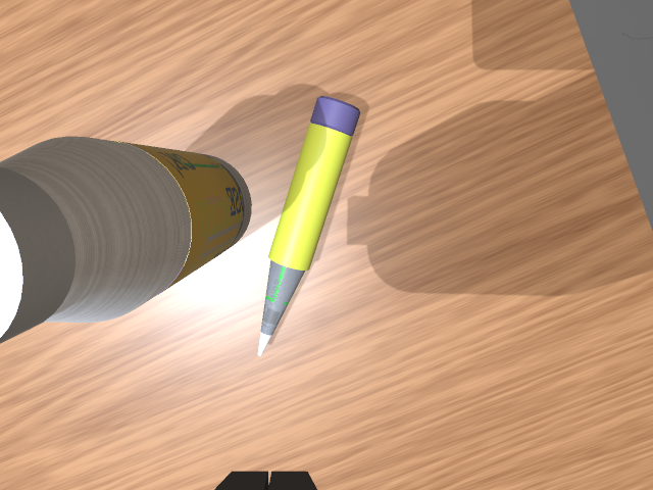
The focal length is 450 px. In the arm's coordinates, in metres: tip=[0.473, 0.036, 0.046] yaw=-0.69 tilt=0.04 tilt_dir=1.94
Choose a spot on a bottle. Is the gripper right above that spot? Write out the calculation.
Bottle: pixel (108, 227)
Spot straight below the gripper: (313, 301)
Error right in the image ≈ -0.033 m
Error up in the image ≈ 0.044 m
Image right, in the arm's axes = (cos(yaw), sin(yaw)) = (cos(-0.69), sin(-0.69)) = (0.771, -0.637)
Image up, in the arm's axes = (-sin(yaw), cos(yaw)) = (0.637, 0.771)
Move = error right × image right + error up × image up = -0.033 × (0.771, -0.637) + 0.044 × (0.637, 0.771) = (0.003, 0.055) m
Goal = tip + move = (0.473, 0.036) + (0.003, 0.055) = (0.476, 0.091) m
Length of the move = √(0.003² + 0.055²) = 0.055 m
Lined up (within 0.02 m)? 0.055 ≥ 0.02, so no
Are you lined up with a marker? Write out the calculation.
Marker: pixel (306, 205)
Spot straight below the gripper: (313, 301)
Error right in the image ≈ -0.002 m
Error up in the image ≈ 0.043 m
Image right, in the arm's axes = (cos(yaw), sin(yaw)) = (cos(-0.69), sin(-0.69)) = (0.771, -0.637)
Image up, in the arm's axes = (-sin(yaw), cos(yaw)) = (0.637, 0.771)
Move = error right × image right + error up × image up = -0.002 × (0.771, -0.637) + 0.043 × (0.637, 0.771) = (0.026, 0.034) m
Goal = tip + move = (0.473, 0.036) + (0.026, 0.034) = (0.499, 0.070) m
Length of the move = √(0.026² + 0.034²) = 0.043 m
Lined up (within 0.02 m)? 0.043 ≥ 0.02, so no
